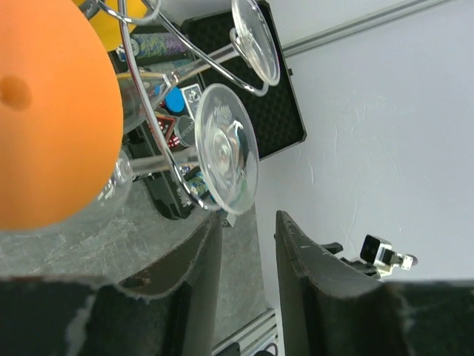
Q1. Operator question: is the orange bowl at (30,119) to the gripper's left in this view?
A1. yep

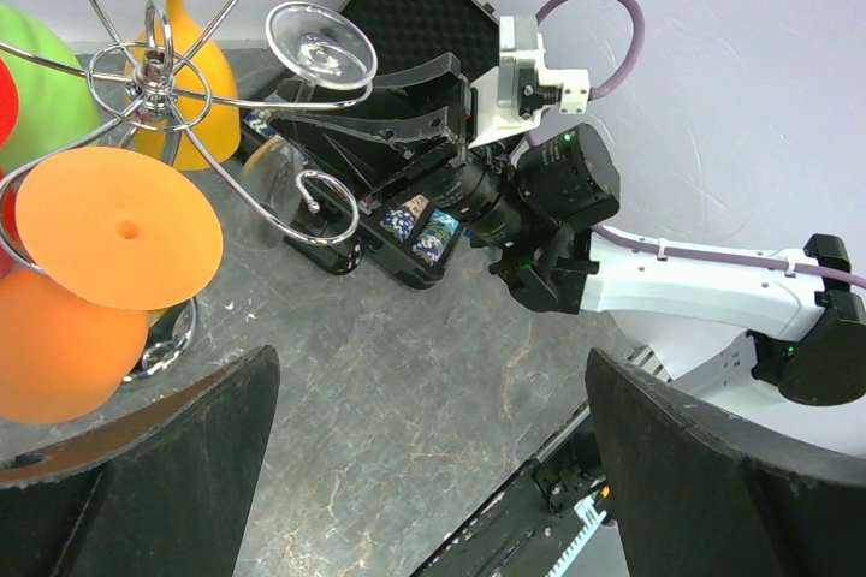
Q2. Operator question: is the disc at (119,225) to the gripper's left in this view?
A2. yep

